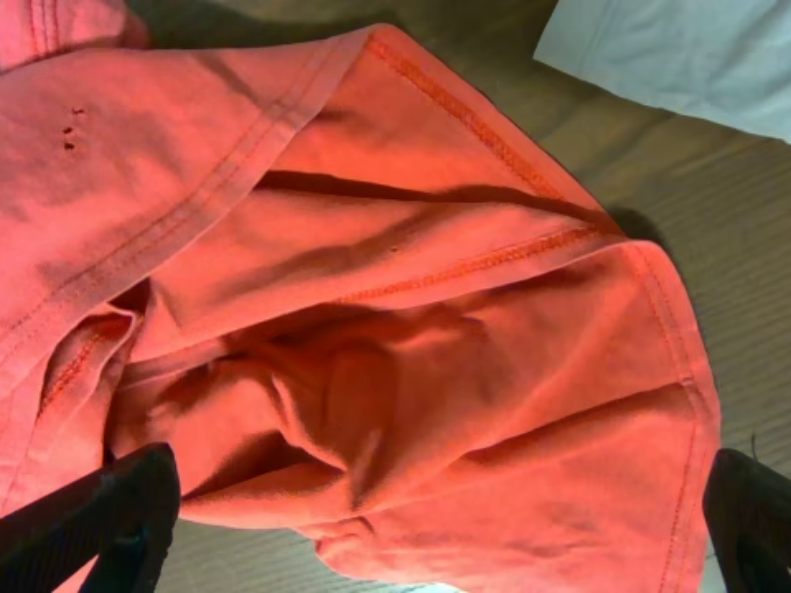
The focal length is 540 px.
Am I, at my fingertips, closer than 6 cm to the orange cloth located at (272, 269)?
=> No
